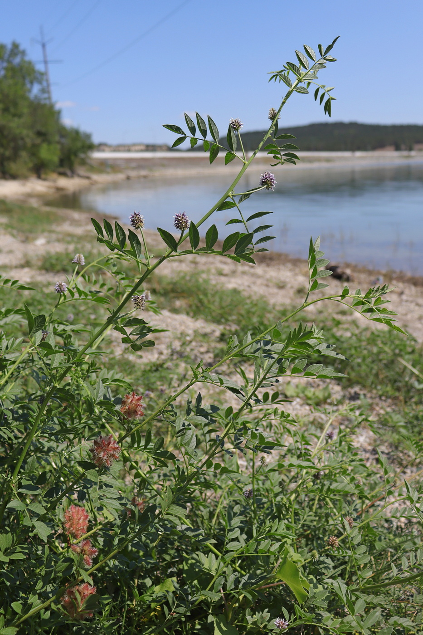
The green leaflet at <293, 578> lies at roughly 0.555m from the camera.
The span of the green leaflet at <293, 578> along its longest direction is 0.050m.
